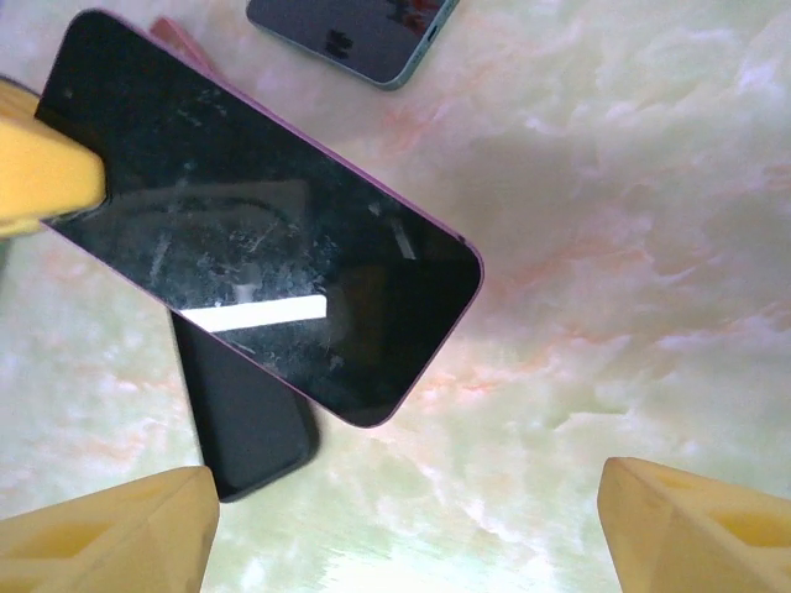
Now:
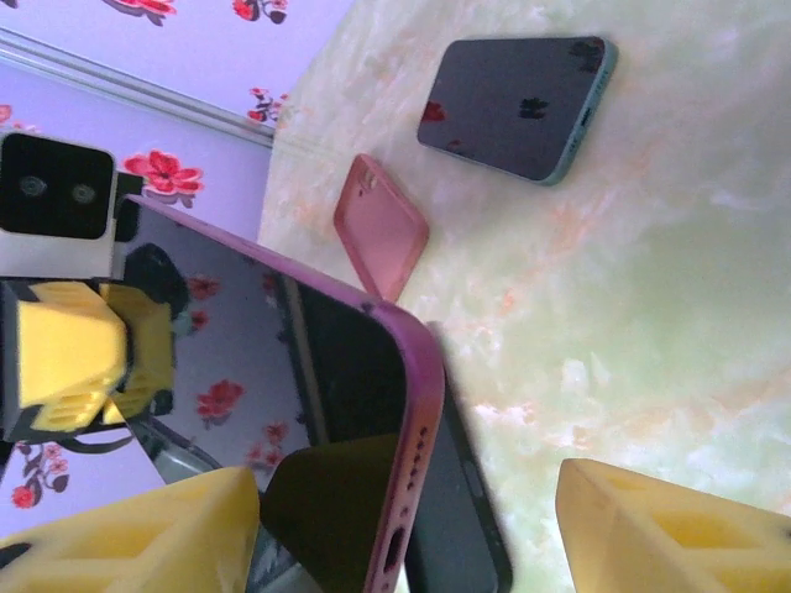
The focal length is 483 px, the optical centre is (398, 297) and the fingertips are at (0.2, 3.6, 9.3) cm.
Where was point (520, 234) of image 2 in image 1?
[356, 131]
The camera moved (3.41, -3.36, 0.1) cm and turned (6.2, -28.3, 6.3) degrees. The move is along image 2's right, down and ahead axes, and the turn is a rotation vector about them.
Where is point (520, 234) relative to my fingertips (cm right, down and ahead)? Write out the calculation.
Match in image 1: (356, 131)
Lens distortion: small
Corrected for the turn = (356, 131) rotated by (-6.2, 28.3, -6.3) degrees = (587, 171)
Parallax in x = 587 − 520 = 67 px
Pixels from centre = 587 − 398 = 189 px
Depth = (focal length × move right − pixels from centre × move ahead) / parallax = (483 × 3.41 − 189 × 0.1) / 67 = (1647.03 − 18.9) / 67 = 1628.13 / 67 = 24.3 cm
Right of the camera = (x − centre x) × depth / focal length = (520 − 398) × 24.3 / 483 = 6.1 cm
Down from the camera = (y − centre y) × depth / focal length = (234 − 297) × 24.3 / 483 = -3.2 cm
Offset = (right, down, depth) − fingertips = (6.1, -3.2, 24.3) − (0.2, 3.6, 9.3) = (5.9, -6.8, 15.0) cm
If I closed now, would that point be between the fingertips? no
